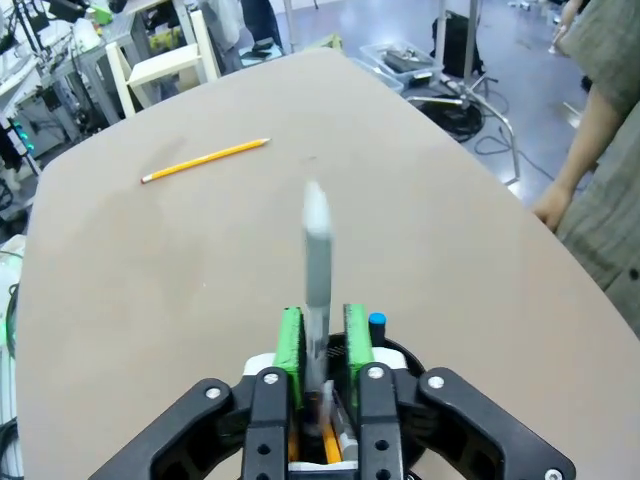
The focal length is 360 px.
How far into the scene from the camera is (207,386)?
0.092 meters

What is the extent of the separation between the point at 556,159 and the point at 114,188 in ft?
6.519

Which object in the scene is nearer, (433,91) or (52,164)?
(52,164)

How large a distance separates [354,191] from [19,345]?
16.80 inches

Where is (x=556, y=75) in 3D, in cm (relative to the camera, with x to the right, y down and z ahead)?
(186.7, -137.4, 220.7)

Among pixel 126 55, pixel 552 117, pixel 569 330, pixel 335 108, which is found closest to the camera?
pixel 569 330

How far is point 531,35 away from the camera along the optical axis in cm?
275.1

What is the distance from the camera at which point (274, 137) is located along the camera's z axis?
0.454 metres

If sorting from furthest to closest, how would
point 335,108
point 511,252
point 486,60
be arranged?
point 486,60 → point 335,108 → point 511,252

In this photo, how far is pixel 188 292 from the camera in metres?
0.326

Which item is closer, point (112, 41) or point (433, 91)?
point (112, 41)

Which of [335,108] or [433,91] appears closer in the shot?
[335,108]

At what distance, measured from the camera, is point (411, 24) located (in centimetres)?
300.5

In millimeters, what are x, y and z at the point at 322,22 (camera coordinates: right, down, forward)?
(22, -2314, 3216)

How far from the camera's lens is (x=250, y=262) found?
13.34 inches

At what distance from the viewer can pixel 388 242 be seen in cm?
33.4

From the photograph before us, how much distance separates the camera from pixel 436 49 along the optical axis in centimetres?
202.3

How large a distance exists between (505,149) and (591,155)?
1.464 meters

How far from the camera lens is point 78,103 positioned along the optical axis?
1693mm

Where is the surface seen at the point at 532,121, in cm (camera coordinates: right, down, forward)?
(127.9, -77.1, 184.0)

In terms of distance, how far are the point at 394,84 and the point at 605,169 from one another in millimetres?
1714

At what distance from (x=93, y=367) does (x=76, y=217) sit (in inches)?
9.27

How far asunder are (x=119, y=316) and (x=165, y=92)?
2.305 m
